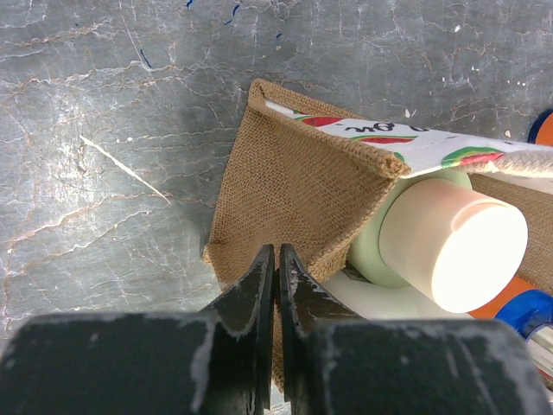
- Work out how far the spot at pixel (95, 304) is from the camera's viewpoint. Answer in a sentence.
- Looking through the camera, the spot at pixel (95, 304) is about 9.6 inches away.
- Is it the case that the spot at pixel (360, 279) is closer to the camera than the spot at pixel (483, 309)? (Y/N)
- Y.
- Taking depth into account, what's the distance between the spot at pixel (360, 279) and the spot at pixel (63, 108)? Answer in a sentence.
- The segment joining the spot at pixel (360, 279) and the spot at pixel (63, 108) has a length of 7.6 inches.
